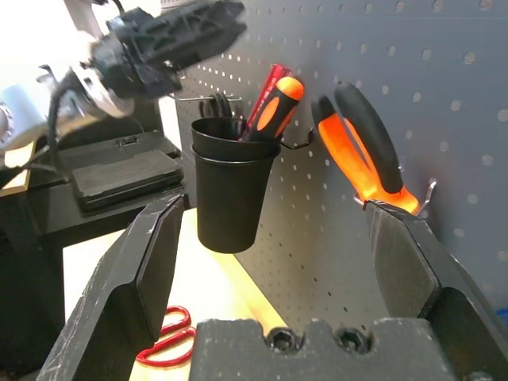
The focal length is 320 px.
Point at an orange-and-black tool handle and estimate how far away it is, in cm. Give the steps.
Pixel: (278, 110)
Endpoints: (262, 139), (295, 78)
Apparent span = √((295 − 262)² + (139 − 78)²) = 69 px
Real span ≈ 5.3 cm
Distance = focal length × real span / apparent span = 320 × 5.3 / 69 = 24.6 cm
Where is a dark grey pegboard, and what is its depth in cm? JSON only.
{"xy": [427, 59], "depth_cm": 18.2}
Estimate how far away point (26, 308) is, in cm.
88.6
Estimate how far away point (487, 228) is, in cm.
17.5
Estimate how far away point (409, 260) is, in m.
0.090
